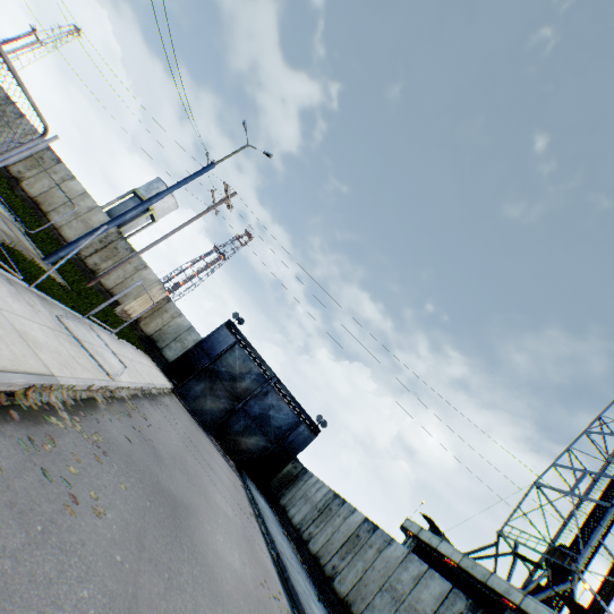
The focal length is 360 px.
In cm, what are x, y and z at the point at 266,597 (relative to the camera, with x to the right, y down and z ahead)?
(-89, 635, 767)

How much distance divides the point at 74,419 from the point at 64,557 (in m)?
2.88

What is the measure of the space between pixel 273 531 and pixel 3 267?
45.2ft

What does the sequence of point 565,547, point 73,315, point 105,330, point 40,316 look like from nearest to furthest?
point 40,316, point 73,315, point 105,330, point 565,547

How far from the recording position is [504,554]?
2379 cm

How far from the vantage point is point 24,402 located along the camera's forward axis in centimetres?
444

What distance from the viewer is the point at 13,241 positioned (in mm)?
9969

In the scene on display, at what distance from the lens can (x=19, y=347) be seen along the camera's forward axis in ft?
16.5

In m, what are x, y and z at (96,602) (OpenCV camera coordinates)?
(-1.79, 2.51, 2.97)

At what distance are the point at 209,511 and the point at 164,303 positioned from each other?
20119 millimetres

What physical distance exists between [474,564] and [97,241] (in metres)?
29.9

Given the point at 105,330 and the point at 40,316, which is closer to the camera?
the point at 40,316

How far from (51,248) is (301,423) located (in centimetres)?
1926

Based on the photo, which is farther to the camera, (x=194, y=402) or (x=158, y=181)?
(x=158, y=181)

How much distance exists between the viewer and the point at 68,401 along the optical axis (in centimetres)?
580

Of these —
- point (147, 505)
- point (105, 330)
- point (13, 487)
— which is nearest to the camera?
point (13, 487)

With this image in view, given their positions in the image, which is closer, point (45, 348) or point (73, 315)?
point (45, 348)

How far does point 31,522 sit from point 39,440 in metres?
1.37

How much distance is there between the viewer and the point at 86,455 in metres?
4.90

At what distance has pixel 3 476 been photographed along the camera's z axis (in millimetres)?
3114

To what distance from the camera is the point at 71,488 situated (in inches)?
155

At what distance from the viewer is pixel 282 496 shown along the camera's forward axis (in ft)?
80.4

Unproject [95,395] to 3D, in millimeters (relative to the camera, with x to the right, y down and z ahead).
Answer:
(-4367, 1854, 7374)
